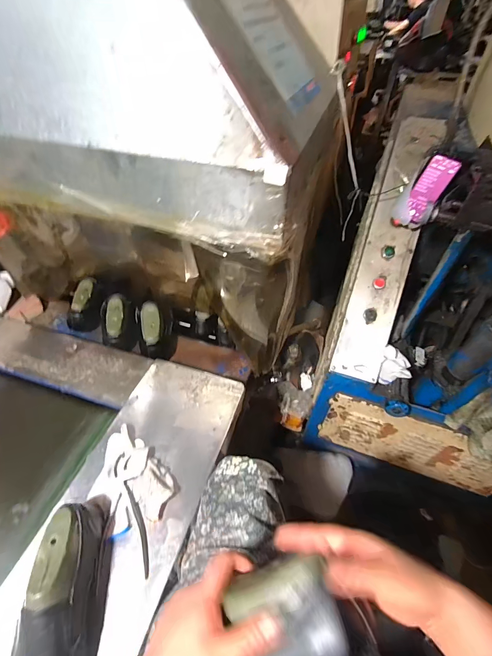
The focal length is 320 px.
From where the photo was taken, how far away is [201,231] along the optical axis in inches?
23.21

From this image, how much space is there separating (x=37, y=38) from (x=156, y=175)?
248 mm

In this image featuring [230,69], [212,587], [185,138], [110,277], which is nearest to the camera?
[212,587]

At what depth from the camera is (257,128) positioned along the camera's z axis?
44.9 centimetres

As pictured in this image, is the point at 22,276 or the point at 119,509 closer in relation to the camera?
the point at 119,509

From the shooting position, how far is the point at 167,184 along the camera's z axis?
533mm

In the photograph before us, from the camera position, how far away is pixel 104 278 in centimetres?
103.7

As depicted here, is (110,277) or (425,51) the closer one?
(110,277)

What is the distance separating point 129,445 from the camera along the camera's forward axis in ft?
1.962

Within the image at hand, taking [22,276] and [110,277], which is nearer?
[22,276]

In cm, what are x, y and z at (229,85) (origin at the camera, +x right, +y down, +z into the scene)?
(-2.2, -33.0, 43.4)

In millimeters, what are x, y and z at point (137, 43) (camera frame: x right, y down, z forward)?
(-150, -392, 440)

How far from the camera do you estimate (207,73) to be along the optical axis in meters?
0.435

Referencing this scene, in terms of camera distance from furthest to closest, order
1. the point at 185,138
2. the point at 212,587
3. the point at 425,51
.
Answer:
the point at 425,51, the point at 185,138, the point at 212,587

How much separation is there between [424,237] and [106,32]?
2.970 feet

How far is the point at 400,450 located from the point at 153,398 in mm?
813

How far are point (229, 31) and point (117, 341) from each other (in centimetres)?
64.8

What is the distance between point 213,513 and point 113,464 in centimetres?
20.5

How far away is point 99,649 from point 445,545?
3.982 feet

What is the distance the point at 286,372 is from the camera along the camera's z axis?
48.03 inches

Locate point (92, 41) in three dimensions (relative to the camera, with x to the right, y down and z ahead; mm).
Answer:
(-220, -409, 455)

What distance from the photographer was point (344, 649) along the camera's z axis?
28.2cm

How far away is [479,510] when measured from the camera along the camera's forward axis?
1093 millimetres
